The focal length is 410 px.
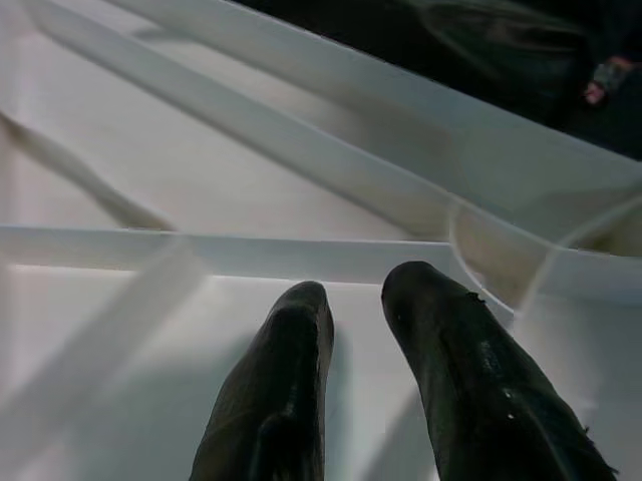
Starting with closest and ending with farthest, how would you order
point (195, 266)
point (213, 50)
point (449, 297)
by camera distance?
point (449, 297), point (195, 266), point (213, 50)

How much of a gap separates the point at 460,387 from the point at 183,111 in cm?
19.6

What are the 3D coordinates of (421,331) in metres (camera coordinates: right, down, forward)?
(0.018, 0.017, 0.077)

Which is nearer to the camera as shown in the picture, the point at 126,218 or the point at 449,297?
the point at 449,297

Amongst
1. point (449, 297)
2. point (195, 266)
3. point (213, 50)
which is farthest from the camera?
point (213, 50)

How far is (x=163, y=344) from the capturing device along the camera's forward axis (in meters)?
0.135

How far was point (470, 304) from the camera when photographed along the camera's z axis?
0.073 metres

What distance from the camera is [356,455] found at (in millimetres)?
109

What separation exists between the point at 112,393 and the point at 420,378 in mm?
99

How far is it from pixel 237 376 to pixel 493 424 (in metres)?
0.039

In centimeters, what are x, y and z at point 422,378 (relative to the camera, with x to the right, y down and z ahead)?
(1.8, 2.6, 7.6)

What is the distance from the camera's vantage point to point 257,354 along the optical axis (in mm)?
68

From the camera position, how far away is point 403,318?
87 millimetres

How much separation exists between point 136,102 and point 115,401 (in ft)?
0.513

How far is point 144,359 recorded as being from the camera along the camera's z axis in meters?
0.131

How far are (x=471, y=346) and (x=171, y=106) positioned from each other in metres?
0.201

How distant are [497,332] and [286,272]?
3.35 inches

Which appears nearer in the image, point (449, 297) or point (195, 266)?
point (449, 297)

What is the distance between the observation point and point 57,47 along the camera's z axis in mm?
236

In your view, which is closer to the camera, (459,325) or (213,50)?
(459,325)

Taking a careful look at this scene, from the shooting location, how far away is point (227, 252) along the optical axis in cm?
14.3

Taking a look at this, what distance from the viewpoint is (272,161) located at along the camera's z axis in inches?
7.36

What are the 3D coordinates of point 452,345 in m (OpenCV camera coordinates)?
(0.021, 0.017, 0.067)
